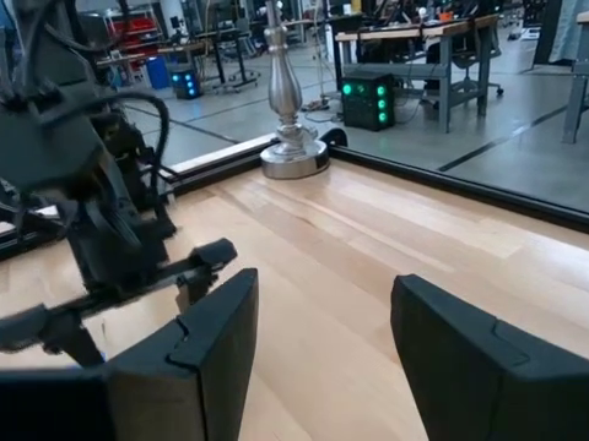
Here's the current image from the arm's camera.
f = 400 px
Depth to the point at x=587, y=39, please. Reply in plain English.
The camera sees the point at x=587, y=39 at a depth of 2.62 m.

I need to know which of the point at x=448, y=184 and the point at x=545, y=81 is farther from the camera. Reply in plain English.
Of the point at x=448, y=184 and the point at x=545, y=81, the more remote from the camera is the point at x=545, y=81.

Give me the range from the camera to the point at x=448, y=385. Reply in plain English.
In camera coordinates, the point at x=448, y=385 has a depth of 0.07 m.

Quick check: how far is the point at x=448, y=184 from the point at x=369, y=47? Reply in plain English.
Taking depth into account, the point at x=448, y=184 and the point at x=369, y=47 are 3.58 m apart.

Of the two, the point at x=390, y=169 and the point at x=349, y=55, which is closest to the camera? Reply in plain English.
The nearer to the camera, of the point at x=390, y=169 and the point at x=349, y=55, is the point at x=390, y=169.

